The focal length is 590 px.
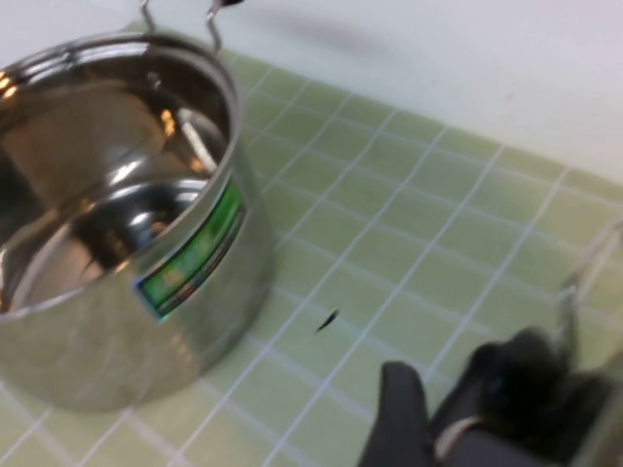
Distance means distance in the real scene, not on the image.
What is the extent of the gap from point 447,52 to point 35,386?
355 millimetres

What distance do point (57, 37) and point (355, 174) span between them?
45.1 centimetres

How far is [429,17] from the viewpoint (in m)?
0.423

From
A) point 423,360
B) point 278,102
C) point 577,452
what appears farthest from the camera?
point 278,102

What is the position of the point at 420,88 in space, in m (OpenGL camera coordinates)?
(0.090, 0.130, -0.486)

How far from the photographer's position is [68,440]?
0.379 metres

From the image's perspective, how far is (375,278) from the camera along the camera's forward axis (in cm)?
41.4

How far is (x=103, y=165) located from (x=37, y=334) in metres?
0.215

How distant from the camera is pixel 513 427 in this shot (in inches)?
12.48

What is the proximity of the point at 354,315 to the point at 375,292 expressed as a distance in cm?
2.3

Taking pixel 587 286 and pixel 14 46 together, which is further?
pixel 14 46

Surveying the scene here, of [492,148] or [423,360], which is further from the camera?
[492,148]

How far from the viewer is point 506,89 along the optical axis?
1.409 feet

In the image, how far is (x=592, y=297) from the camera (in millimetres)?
375

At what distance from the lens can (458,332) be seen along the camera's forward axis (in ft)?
1.235

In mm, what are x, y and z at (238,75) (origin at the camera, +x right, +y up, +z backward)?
(-72, 174, -604)

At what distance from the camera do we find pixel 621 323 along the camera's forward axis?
0.360m

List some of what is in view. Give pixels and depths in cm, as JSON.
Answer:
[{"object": "knob", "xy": [526, 384], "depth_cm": 32.9}]
